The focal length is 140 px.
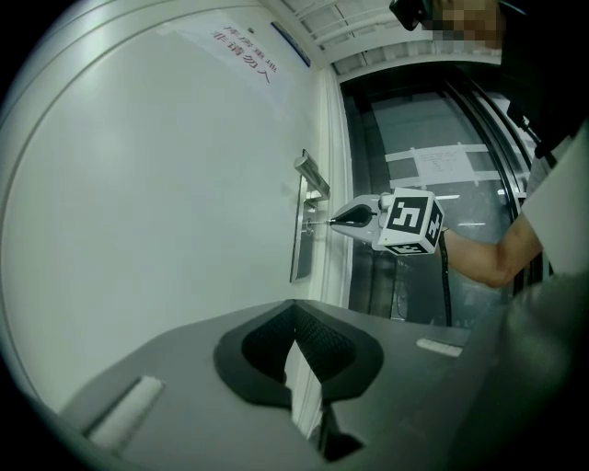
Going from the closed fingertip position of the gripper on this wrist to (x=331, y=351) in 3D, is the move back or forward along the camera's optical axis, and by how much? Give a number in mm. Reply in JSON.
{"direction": "back", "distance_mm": 46}

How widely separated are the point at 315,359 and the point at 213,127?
10.92 inches

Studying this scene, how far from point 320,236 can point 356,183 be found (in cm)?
43.6

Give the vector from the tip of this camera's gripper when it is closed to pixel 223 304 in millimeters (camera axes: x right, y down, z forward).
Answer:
(-105, 45, 55)

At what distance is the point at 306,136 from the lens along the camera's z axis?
0.342 meters

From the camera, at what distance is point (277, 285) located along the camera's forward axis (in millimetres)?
252

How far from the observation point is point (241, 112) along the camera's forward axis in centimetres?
18.2

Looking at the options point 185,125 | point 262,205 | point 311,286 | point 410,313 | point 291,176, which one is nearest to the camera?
point 185,125

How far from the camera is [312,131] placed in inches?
14.69

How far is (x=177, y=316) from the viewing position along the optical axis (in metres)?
0.116

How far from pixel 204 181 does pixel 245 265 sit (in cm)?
12.9

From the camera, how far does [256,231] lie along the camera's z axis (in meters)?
0.217

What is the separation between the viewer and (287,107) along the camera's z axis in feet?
0.912

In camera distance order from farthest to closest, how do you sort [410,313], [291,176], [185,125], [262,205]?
[410,313] → [291,176] → [262,205] → [185,125]

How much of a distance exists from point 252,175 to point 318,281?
280mm

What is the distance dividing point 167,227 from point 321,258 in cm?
31.2

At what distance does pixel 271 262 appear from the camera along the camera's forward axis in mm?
240

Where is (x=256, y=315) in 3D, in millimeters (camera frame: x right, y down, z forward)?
(-24, 53, 80)

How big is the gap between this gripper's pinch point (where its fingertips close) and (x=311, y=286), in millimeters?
244

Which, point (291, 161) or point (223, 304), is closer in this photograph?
point (223, 304)

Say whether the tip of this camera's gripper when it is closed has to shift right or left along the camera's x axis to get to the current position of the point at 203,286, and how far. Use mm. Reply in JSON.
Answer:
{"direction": "left", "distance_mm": 119}

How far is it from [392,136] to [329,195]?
0.799 meters

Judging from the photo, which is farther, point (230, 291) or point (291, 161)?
point (291, 161)

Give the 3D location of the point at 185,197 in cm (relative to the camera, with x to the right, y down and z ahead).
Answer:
(-12.4, -4.1, 13.2)

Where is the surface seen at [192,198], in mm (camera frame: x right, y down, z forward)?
(-119, -41, 139)

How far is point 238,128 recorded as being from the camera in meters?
0.182

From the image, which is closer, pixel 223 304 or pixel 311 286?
pixel 223 304
